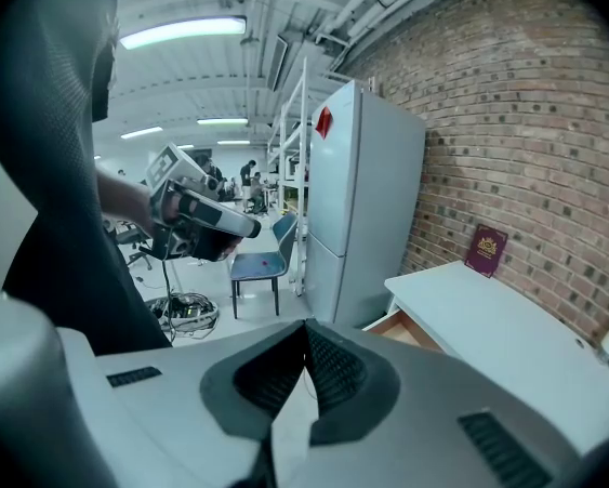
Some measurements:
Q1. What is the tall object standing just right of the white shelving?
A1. A refrigerator

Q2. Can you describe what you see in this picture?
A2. A gripper's jaws are in the foreground of a bright indoor workspace, with a person in dark clothing holding a handheld device on the left, a chair and a refrigerator in the middle, and a white table by a brick wall on the right.

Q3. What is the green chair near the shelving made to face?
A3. The chair near the shelving is blue, not green, and I can't tell that it was made to face anything in particular.

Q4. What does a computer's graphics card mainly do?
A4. It processes and renders images so they can be shown on a display.

Q5. In this picture, how far from the camera is pixel (398, 317)? Reply in plain English.
A5. Roughly 0.58 m.

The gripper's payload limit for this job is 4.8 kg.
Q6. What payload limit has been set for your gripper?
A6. 4.8 kg

